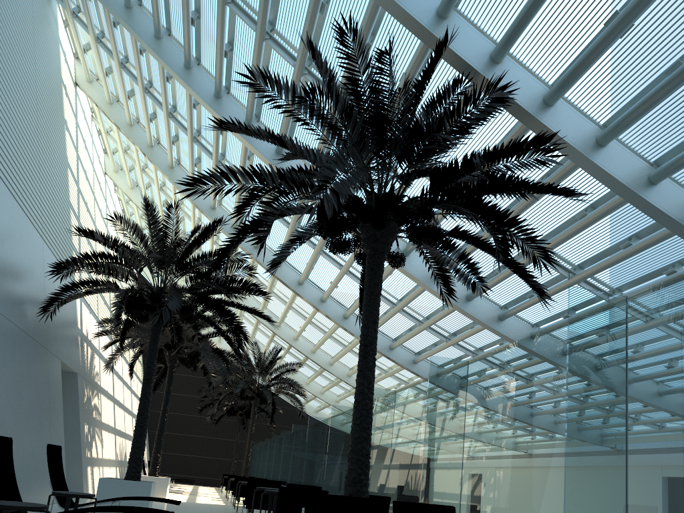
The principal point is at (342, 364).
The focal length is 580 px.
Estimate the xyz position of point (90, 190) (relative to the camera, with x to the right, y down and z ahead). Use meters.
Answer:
(-8.87, -6.17, 20.54)

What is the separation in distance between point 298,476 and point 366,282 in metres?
11.1

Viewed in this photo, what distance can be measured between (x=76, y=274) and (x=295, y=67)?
9345 millimetres

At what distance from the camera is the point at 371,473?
31.7 ft

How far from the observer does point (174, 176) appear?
63.5ft

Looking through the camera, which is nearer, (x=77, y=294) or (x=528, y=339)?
(x=528, y=339)

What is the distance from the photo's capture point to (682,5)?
27.9 m

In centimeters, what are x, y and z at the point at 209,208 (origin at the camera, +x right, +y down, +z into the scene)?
(-443, -524, 1947)

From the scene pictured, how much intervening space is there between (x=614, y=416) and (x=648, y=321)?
74cm

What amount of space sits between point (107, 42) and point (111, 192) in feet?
36.2

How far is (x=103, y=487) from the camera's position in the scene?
11310mm

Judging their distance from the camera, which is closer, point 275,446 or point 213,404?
point 275,446

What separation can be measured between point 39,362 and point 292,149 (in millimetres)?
7498

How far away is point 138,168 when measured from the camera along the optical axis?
22.1 m

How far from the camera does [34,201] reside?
41.3 feet

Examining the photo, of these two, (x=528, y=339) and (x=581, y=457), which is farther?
(x=528, y=339)

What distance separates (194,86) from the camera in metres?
13.6

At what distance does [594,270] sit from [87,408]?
13.7 meters

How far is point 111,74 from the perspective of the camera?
60.1 feet

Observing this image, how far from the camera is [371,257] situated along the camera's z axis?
782 centimetres

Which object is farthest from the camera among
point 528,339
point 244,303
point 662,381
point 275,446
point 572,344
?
point 244,303

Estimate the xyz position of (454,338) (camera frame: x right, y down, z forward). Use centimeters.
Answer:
(326, -75, 1689)

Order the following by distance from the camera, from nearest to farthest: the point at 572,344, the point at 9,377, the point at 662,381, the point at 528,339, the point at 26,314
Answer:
1. the point at 662,381
2. the point at 572,344
3. the point at 528,339
4. the point at 9,377
5. the point at 26,314
